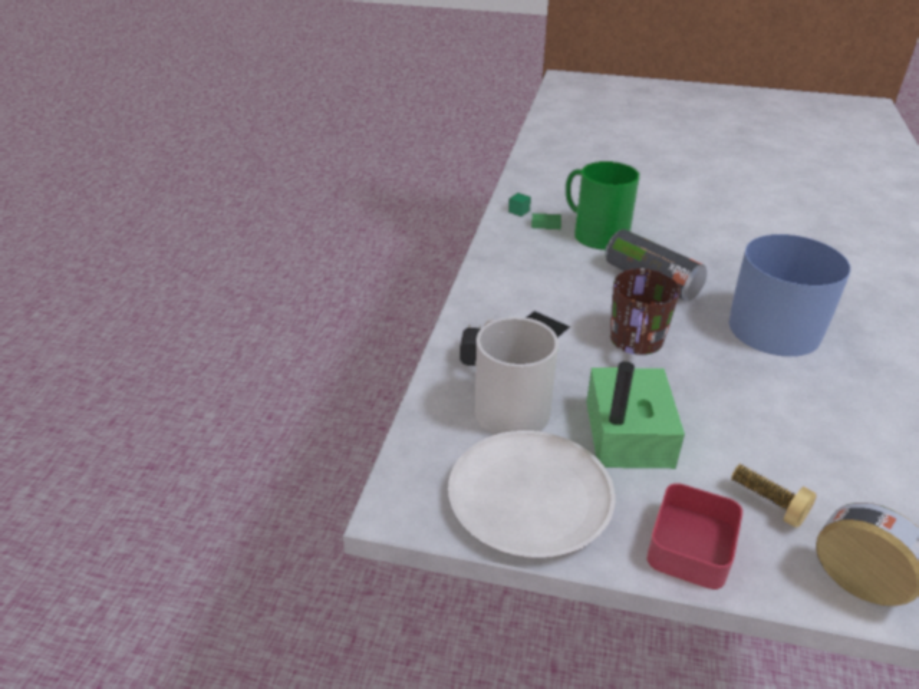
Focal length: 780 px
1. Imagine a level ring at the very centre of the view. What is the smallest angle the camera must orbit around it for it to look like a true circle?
53 deg
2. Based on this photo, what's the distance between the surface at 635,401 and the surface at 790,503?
17.3 cm
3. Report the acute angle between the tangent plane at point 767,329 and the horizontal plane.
87 deg
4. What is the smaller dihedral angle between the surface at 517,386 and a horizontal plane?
90 deg
